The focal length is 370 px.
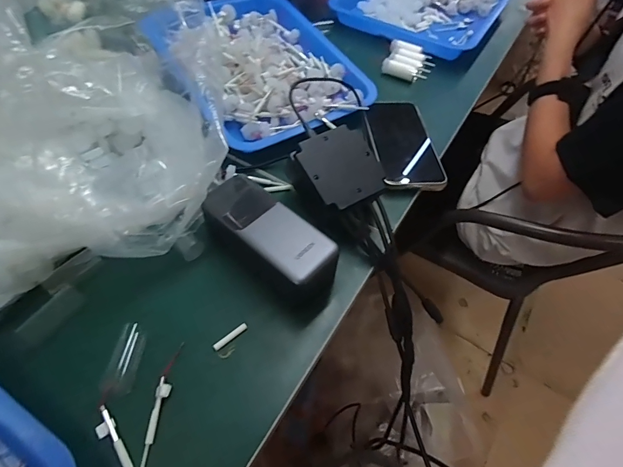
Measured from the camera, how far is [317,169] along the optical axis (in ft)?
1.16

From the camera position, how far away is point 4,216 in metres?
0.30

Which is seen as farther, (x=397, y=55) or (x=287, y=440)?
(x=287, y=440)

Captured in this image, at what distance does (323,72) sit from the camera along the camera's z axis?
50.0 cm

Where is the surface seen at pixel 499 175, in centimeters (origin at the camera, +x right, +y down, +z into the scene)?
(35.5, -11.0, 69.6)

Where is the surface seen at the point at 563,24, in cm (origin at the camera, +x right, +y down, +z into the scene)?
(37.5, -31.1, 54.8)

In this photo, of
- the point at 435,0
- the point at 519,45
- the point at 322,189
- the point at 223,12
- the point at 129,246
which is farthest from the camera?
the point at 519,45

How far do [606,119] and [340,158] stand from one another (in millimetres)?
442

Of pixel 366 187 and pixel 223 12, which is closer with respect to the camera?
pixel 366 187

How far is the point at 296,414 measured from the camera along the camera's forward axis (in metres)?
0.87

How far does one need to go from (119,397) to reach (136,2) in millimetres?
393

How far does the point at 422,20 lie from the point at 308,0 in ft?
0.69

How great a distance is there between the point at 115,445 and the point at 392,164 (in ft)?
1.21

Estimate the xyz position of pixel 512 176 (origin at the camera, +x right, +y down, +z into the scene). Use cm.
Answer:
(37.1, -10.5, 68.2)

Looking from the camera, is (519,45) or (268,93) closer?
(268,93)

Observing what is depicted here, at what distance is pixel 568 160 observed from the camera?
58.0cm

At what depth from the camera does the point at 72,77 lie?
0.35 m

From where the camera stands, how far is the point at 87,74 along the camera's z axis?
0.36 m

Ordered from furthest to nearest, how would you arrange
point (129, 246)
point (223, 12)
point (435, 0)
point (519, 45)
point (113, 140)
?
point (519, 45) → point (435, 0) → point (223, 12) → point (113, 140) → point (129, 246)

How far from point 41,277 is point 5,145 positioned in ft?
0.41

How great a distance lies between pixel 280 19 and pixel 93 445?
579 millimetres

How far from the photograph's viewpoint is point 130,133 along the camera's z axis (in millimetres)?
416

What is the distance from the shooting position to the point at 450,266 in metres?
0.81
